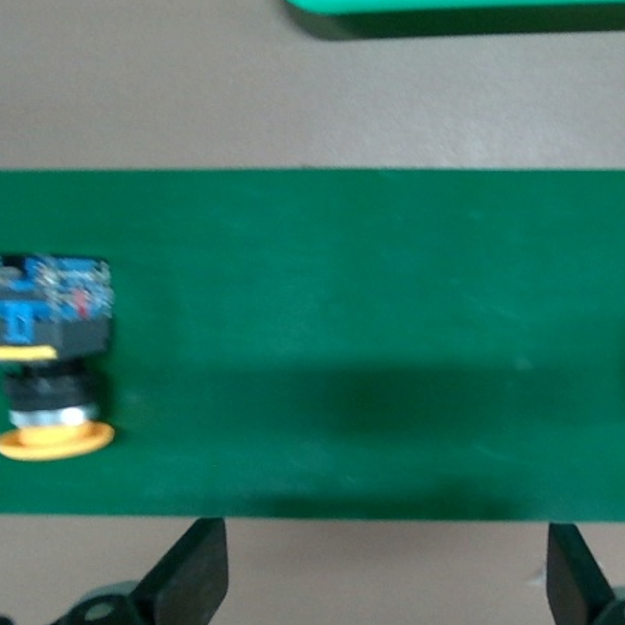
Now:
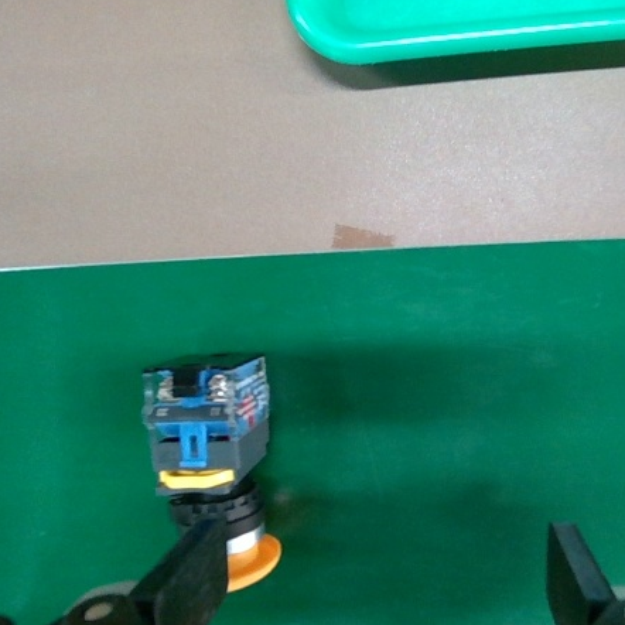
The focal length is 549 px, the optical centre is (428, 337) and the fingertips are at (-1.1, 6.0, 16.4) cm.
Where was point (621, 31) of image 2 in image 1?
out of view
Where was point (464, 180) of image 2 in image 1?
[419, 128]
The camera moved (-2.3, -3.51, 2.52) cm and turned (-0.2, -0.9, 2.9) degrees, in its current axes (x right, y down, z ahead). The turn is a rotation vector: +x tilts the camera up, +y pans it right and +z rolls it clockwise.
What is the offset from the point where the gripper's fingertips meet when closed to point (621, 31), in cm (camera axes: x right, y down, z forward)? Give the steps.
Match in image 1: out of view, so can't triangulate
Depth by eye ≈ 22.6 cm
Right of the camera ≈ 8.1 cm
Down from the camera ≈ -12.7 cm
From the fingertips = (right, down, depth) - fingertips = (8.1, -12.7, 22.6) - (-1.1, 6.0, 16.4) = (9.2, -18.7, 6.2) cm
If I closed now, would that point be between the fingertips? no
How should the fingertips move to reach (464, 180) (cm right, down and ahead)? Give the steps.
Match in image 1: (419, 128)
Lens distortion: small
Corrected for the turn = (419, 128) rotated by (0.2, 0.9, -2.9) degrees = (417, 126)
Disparity in y = 126 - 180 = -54 px
Pixels from centre = 126 - 337 = -211 px
Depth = (focal length · move down - pixels from centre · move ahead) / disparity = (549 · (-3.51) - (-211) · 2.52) / (-54) = (-1926.99 - (-531.72)) / (-54) = -1395.27 / (-54) = 25.8 cm
Right of the camera = (x - centre x) · depth / focal length = (464 - 428) · 25.8 / 549 = 1.7 cm
Down from the camera = (y - centre y) · depth / focal length = (180 - 337) · 25.8 / 549 = -7.4 cm
From the fingertips = (right, down, depth) - fingertips = (1.7, -7.4, 25.8) - (-1.1, 6.0, 16.4) = (2.8, -13.4, 9.4) cm
If I closed now, would that point be between the fingertips? no
